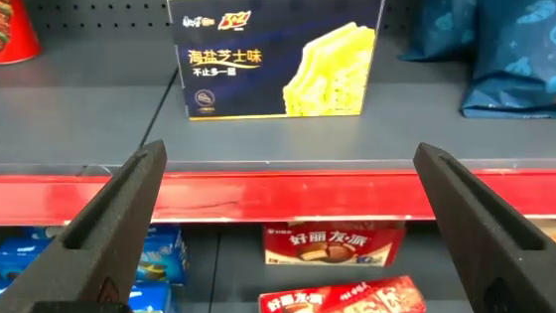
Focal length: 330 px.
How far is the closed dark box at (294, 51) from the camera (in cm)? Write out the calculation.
Physical size ≈ 18.1 cm
Edges: (176, 54), (375, 49)
Size in the image = √((375 − 176)² + (54 − 49)²) = 199 px
Depth = focal length × physical size ÷ size in the image = 330 × 18.1 ÷ 199 = 30.0 cm
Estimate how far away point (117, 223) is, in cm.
8.3
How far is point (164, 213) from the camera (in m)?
0.271
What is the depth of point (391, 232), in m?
0.569
